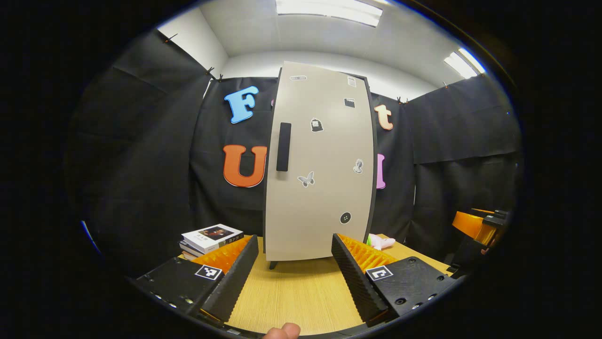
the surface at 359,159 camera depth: 43 centimetres
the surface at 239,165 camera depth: 87 centimetres
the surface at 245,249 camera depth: 11 centimetres
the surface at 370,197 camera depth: 44 centimetres
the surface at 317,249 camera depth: 38 centimetres
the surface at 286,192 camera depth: 36 centimetres
